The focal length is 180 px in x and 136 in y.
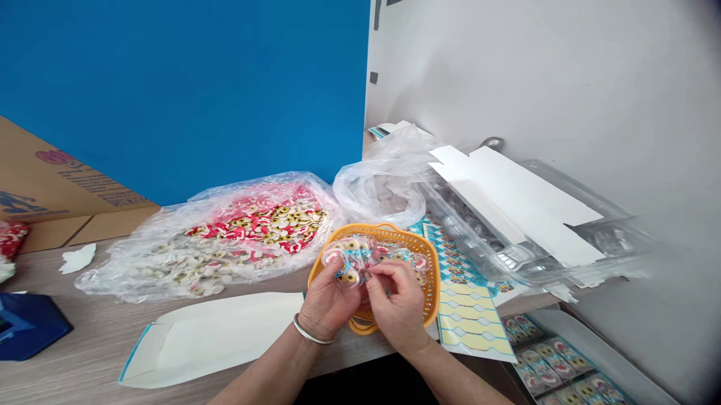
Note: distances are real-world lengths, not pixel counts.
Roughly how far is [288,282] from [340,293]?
7.70 inches

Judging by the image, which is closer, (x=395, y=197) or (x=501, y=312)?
(x=501, y=312)

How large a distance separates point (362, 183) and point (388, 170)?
0.10m

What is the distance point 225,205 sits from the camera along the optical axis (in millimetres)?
503

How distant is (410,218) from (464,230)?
0.14 meters

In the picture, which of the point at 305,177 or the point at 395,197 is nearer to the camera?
the point at 305,177

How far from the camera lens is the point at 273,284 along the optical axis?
40.6 cm

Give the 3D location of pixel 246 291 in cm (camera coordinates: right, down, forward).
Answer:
(-24.8, 27.3, 40.1)

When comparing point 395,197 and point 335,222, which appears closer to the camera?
point 335,222

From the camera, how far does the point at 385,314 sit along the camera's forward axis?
0.731ft

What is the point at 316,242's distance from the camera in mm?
445

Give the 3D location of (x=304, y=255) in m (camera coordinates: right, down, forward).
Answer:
(-0.119, 0.167, 0.412)

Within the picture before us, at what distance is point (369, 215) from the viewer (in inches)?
18.48

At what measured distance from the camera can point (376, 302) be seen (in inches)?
9.22

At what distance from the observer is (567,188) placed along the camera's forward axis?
1.351 feet

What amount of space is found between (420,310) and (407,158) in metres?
0.51

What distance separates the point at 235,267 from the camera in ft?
1.32

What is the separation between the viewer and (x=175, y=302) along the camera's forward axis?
37.8cm

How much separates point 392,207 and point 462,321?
0.39 m

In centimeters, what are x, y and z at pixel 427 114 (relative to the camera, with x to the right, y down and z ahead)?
(38.1, -61.1, 92.4)

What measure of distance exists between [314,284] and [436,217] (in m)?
0.43
